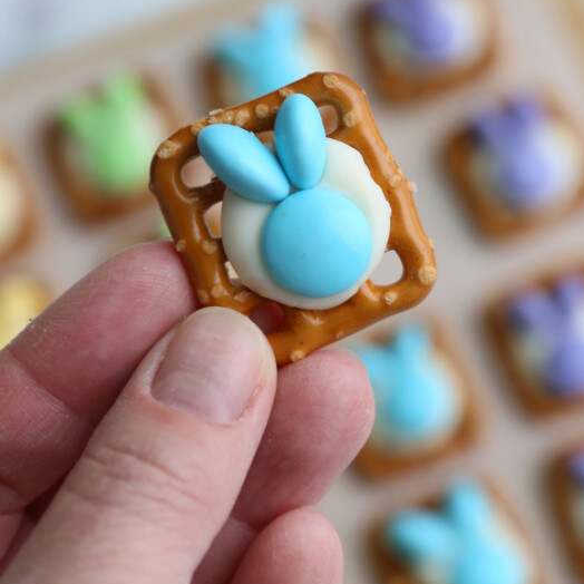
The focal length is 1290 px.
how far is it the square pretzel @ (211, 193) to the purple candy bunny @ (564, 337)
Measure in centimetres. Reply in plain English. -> Between the square pretzel @ (211, 193) and the purple candy bunny @ (564, 337), the distance is 11.6cm.
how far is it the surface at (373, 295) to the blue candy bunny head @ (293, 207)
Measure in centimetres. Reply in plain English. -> Between the surface at (373, 295) and the blue candy bunny head @ (293, 207), the distance is 1.7cm.
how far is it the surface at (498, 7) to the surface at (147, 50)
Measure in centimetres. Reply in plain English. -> Between the surface at (498, 7) and the surface at (147, 50), the distance is 7.7cm.
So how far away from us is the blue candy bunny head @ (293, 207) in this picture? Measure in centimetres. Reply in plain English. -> The depth of the blue candy bunny head @ (293, 207) is 16.3cm.
